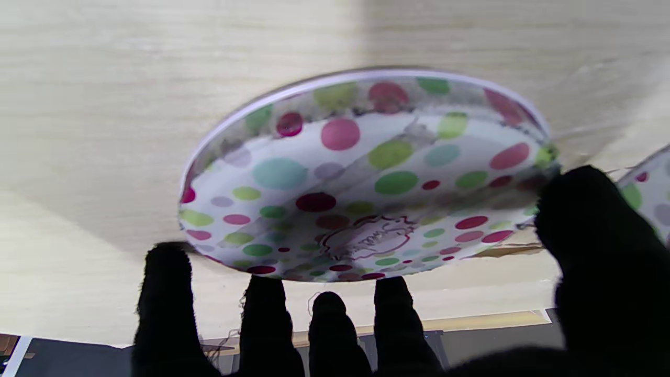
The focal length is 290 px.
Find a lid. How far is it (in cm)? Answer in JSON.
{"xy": [367, 178], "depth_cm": 6.5}
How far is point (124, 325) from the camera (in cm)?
30.3
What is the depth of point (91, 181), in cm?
9.0
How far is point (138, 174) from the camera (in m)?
0.09
